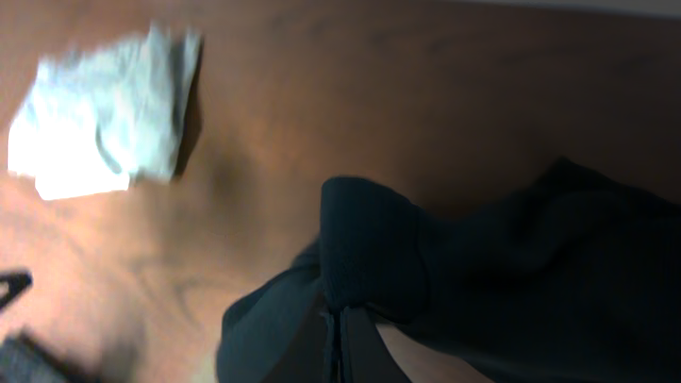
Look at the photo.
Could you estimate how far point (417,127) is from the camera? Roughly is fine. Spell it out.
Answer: Forty-seven centimetres.
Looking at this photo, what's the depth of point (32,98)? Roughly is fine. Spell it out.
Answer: Sixty-one centimetres.
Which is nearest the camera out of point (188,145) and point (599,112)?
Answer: Point (599,112).
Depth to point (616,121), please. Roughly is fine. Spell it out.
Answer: Forty-one centimetres.
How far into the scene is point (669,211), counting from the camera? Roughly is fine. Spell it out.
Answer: Thirty-six centimetres.
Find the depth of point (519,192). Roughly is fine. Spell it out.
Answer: Forty-one centimetres.
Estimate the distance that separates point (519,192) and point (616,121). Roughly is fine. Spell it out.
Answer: Fourteen centimetres.
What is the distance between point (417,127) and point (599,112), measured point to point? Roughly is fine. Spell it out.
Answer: Twenty-two centimetres.
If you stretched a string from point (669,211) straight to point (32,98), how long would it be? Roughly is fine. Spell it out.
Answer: Ninety-five centimetres.
